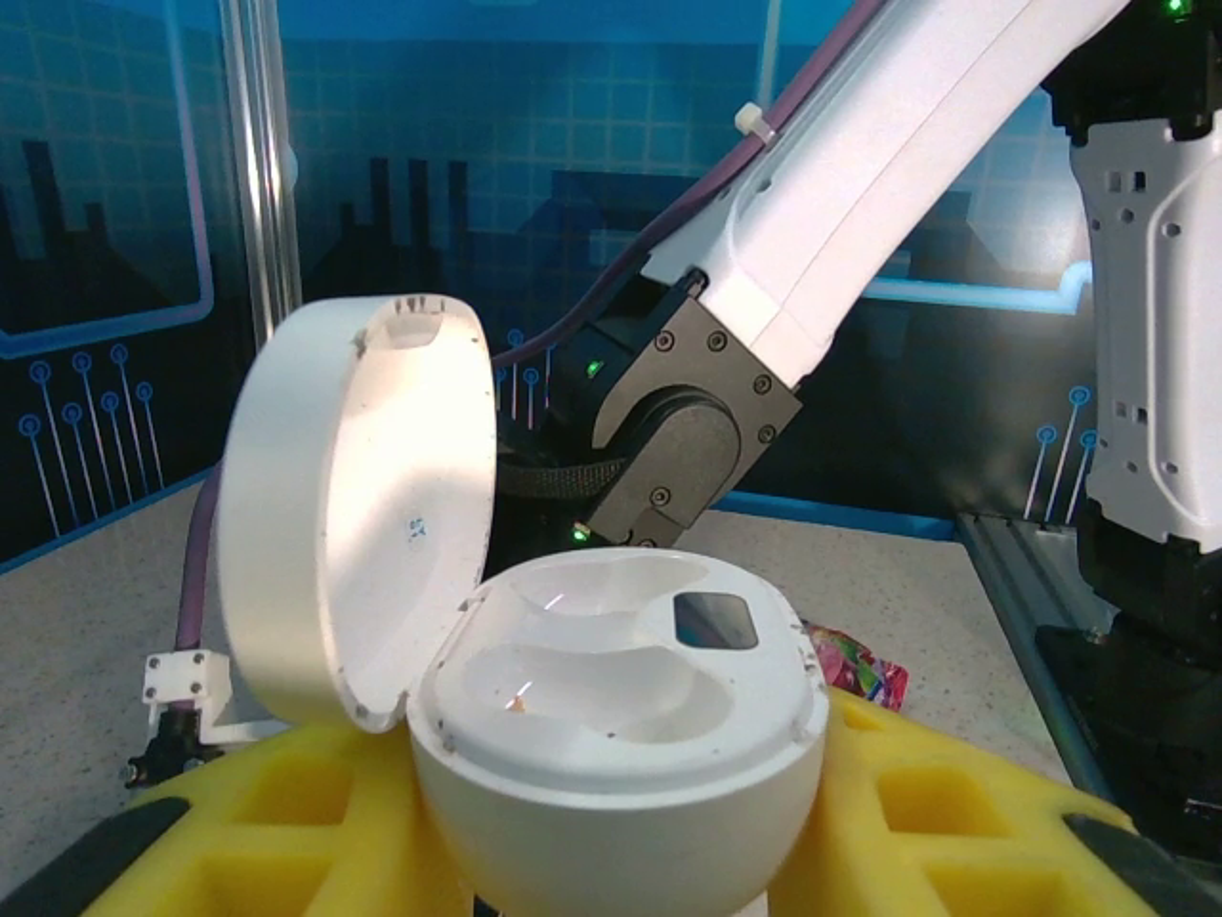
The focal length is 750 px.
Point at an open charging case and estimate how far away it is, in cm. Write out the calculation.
Position in the image: (621, 717)
Opposite edges: (242, 390), (771, 879)
Size in pixels = √((771 - 242)² + (879 - 390)²) = 720 px
True size ≈ 5.7 cm
Depth = focal length · true size / size in pixels = 750 · 5.7 / 720 = 5.9 cm
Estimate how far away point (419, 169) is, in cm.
74.2
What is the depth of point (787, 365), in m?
0.24
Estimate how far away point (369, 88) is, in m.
0.73
